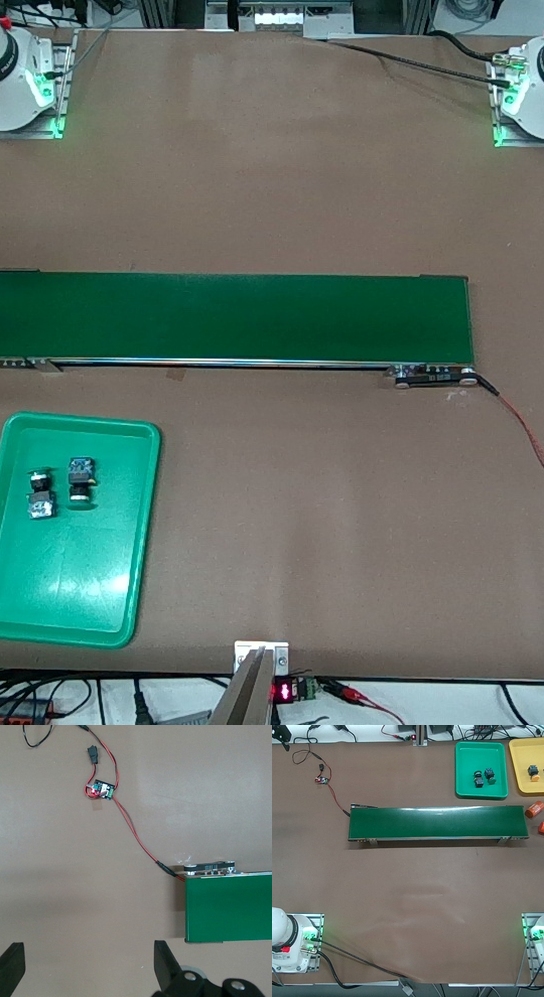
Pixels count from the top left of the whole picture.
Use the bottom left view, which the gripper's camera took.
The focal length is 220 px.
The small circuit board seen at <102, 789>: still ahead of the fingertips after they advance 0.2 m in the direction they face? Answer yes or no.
yes
